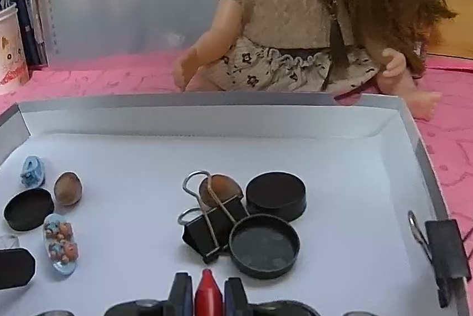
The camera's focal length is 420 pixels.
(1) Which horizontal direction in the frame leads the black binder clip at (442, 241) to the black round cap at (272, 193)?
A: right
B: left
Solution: B: left
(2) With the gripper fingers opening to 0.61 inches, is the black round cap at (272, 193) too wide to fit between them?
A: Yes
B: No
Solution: A: Yes
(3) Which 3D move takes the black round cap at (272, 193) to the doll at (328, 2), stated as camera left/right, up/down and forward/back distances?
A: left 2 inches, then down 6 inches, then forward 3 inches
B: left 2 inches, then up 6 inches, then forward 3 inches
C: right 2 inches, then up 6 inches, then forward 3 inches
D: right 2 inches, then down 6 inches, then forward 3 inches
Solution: C: right 2 inches, then up 6 inches, then forward 3 inches
